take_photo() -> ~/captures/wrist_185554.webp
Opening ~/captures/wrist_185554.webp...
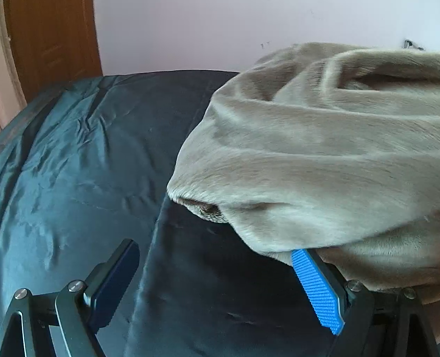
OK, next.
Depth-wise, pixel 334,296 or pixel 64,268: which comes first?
pixel 334,296
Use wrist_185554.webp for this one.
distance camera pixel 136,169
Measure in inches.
9
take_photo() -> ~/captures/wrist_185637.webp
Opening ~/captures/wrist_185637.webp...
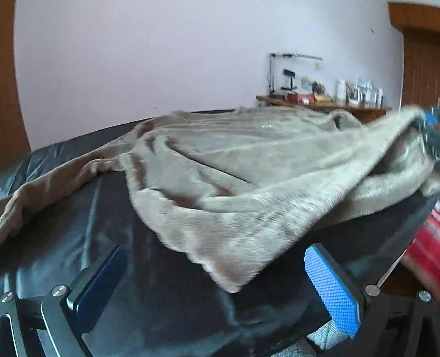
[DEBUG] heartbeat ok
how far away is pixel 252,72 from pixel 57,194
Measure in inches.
73
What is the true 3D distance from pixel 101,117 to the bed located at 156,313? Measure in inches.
69
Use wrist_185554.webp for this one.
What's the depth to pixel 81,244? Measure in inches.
6
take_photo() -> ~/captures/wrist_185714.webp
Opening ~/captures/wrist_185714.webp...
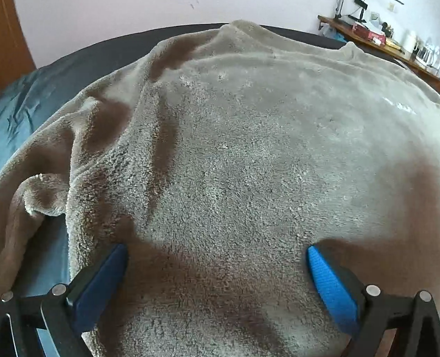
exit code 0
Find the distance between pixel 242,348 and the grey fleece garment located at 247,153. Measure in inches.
5
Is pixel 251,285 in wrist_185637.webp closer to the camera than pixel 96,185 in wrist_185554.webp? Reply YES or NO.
YES
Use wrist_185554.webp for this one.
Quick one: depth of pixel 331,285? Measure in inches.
3
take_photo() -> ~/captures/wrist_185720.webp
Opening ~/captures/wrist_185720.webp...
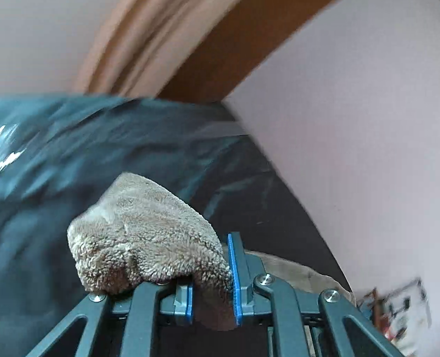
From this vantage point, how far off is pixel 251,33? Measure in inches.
48
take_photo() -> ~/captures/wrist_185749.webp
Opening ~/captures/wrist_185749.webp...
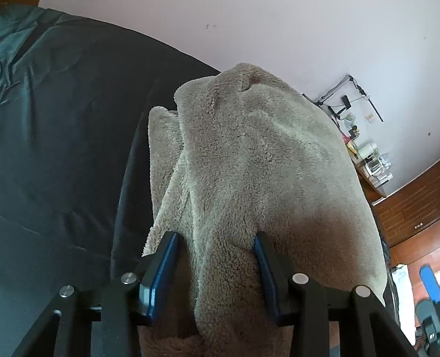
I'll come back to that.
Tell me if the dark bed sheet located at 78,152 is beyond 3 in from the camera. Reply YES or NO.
YES
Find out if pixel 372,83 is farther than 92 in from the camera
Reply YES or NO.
NO
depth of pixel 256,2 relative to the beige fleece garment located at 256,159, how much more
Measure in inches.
35
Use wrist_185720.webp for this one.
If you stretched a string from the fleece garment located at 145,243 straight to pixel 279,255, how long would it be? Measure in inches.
12
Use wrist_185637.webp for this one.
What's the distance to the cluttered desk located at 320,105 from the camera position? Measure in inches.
65
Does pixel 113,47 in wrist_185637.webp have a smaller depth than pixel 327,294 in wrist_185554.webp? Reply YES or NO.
NO
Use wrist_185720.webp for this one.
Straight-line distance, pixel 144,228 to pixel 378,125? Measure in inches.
67
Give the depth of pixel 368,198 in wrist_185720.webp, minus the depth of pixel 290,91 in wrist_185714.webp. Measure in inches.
45
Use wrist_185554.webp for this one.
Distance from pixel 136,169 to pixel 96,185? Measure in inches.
2
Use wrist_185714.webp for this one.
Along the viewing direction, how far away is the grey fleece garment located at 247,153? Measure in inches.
6
